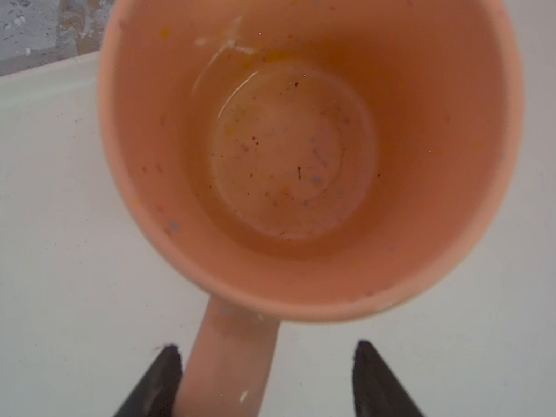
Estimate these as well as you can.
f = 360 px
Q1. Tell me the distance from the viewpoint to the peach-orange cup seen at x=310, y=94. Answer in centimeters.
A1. 15.4 centimeters.

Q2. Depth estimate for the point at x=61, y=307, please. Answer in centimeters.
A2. 16.6 centimeters.

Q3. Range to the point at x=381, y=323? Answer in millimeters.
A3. 166 millimeters.

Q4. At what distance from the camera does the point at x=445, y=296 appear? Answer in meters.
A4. 0.166 meters.

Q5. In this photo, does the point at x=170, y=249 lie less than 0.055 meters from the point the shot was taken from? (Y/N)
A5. N.

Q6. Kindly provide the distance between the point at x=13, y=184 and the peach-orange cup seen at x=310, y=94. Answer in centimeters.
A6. 14.3 centimeters.

